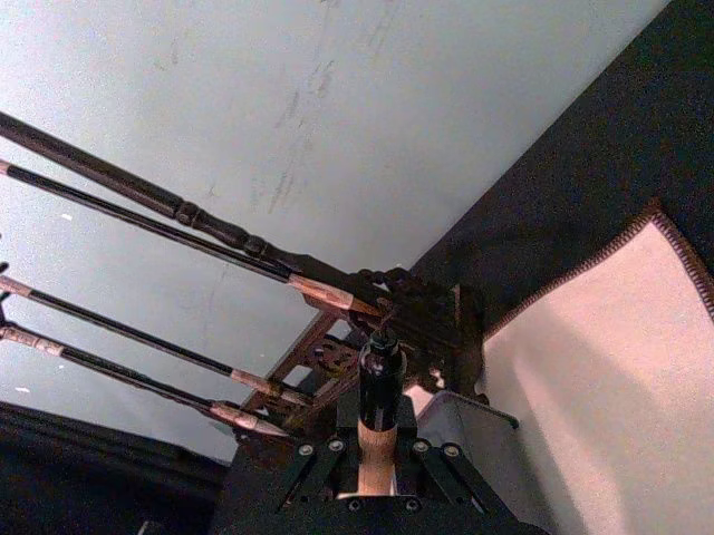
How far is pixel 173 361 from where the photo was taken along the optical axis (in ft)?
2.37

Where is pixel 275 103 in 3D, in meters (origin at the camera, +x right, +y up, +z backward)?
(-0.065, 0.135, -0.359)

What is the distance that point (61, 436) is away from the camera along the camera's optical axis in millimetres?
955

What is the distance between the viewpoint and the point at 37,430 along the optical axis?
0.94 metres

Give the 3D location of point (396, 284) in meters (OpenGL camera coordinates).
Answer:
(0.028, -0.011, -0.290)

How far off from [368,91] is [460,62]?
71 mm

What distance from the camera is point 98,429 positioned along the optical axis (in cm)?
97.9

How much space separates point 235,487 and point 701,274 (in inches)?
32.74

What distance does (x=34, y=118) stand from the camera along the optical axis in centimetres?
40.2

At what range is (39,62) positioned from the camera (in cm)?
36.1

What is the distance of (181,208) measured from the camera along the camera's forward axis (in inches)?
9.33

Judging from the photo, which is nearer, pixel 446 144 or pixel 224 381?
pixel 446 144

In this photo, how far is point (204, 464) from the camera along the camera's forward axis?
1035 millimetres

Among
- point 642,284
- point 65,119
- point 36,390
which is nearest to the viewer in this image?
point 642,284

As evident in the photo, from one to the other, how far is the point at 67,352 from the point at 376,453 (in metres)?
0.34

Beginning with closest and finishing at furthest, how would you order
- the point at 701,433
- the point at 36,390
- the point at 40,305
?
the point at 701,433 < the point at 40,305 < the point at 36,390

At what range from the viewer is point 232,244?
24.4cm

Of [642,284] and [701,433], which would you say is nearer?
[701,433]

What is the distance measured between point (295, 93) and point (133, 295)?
0.39 m

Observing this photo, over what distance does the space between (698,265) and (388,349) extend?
0.461ft

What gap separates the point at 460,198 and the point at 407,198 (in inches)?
1.88

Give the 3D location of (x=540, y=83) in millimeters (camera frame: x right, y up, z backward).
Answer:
(135, 134, -316)

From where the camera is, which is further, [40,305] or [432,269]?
[40,305]
